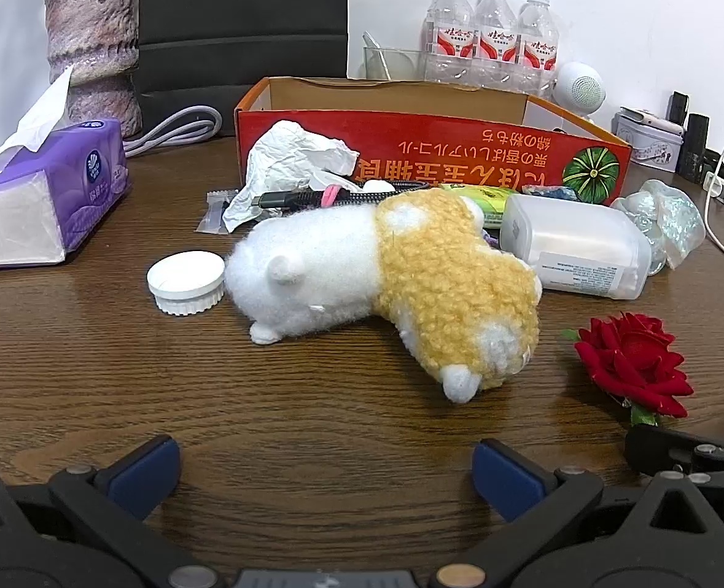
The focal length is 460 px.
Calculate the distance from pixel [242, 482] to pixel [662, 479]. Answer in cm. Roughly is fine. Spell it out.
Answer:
twelve centimetres
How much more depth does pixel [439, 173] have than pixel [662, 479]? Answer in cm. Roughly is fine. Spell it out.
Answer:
twenty-six centimetres
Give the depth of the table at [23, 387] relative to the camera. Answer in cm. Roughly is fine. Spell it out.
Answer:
sixteen centimetres
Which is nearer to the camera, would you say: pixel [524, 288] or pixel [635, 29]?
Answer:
pixel [524, 288]
